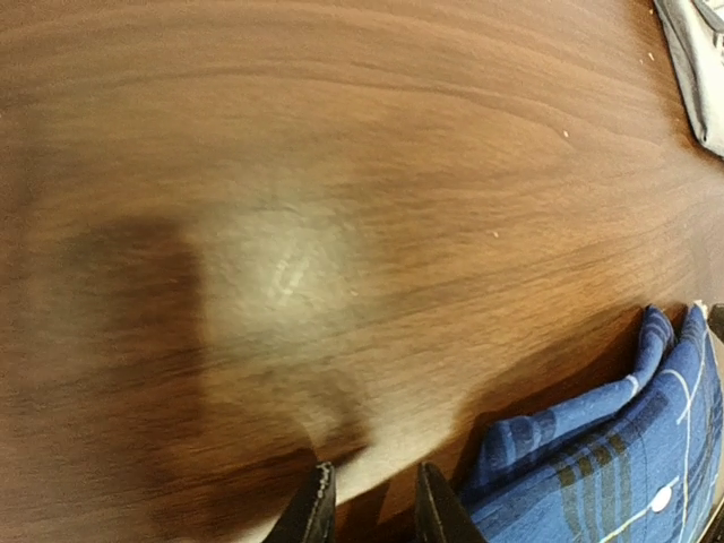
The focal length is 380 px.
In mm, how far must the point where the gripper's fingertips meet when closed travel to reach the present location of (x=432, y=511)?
28

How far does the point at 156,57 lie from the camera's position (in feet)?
0.269

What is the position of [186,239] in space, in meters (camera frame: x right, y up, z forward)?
(-0.046, 0.011, 0.087)

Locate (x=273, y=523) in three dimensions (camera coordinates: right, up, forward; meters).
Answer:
(-0.029, -0.070, 0.093)

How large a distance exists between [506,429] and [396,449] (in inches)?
1.42

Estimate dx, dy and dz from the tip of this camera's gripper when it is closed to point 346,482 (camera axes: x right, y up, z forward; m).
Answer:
(-0.009, -0.006, 0.010)

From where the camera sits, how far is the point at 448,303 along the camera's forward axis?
4.64 inches

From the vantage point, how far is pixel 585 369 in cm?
14.8

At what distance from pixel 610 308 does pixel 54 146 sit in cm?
21.9

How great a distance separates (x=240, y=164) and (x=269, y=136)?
0.012 metres

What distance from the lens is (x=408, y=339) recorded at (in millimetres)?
112

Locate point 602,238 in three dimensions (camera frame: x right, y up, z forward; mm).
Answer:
(107, 21, 155)

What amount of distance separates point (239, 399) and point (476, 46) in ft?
0.490

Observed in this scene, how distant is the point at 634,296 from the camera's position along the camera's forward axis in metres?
0.167

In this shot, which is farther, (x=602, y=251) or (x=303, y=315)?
(x=602, y=251)

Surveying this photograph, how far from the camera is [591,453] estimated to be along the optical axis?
110 mm

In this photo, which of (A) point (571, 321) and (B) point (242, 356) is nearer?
(B) point (242, 356)

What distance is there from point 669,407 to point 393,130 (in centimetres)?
15.7

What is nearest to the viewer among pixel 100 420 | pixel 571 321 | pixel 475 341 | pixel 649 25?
pixel 100 420

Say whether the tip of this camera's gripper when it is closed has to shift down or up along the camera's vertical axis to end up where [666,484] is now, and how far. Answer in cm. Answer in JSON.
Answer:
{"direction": "down", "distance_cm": 3.7}

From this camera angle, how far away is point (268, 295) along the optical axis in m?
0.096

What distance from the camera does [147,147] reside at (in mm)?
83

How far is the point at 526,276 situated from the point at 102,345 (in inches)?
5.38

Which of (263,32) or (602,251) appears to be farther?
(602,251)

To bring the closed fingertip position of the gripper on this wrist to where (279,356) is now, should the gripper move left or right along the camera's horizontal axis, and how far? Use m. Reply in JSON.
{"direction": "left", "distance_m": 0.025}

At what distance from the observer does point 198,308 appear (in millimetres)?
88

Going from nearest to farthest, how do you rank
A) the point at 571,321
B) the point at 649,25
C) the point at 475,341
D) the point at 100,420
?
the point at 100,420
the point at 475,341
the point at 571,321
the point at 649,25
